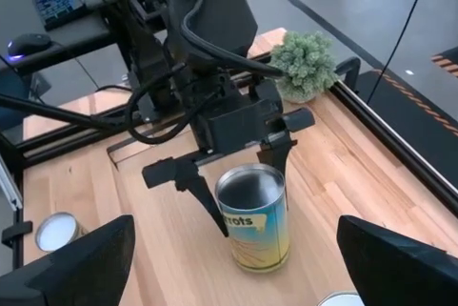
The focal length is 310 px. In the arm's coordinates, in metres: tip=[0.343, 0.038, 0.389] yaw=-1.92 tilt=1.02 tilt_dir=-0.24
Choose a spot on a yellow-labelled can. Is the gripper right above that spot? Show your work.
Yellow-labelled can: at (256, 229)
Where the gripper would land: below the picture
Gap right in the picture: about 0.004 m
Gap up in the picture: about 0.095 m
Picture right, in the arm's axes = (cos(yaw), sin(yaw)) = (cos(-1.92), sin(-1.92)) = (-0.342, -0.940)
Picture up, in the arm's axes = (-sin(yaw), cos(yaw)) = (0.940, -0.342)
Move = gap right * picture right + gap up * picture up = 0.004 * (-0.342, -0.940) + 0.095 * (0.940, -0.342) = (0.088, -0.036) m
Goal = tip + move = (0.343, 0.038) + (0.088, -0.036) = (0.431, 0.002) m
Length of the move = sqrt(0.088^2 + (-0.036)^2) = 0.095 m
Lined up (within 0.02 m)? 0.095 >= 0.02, so no
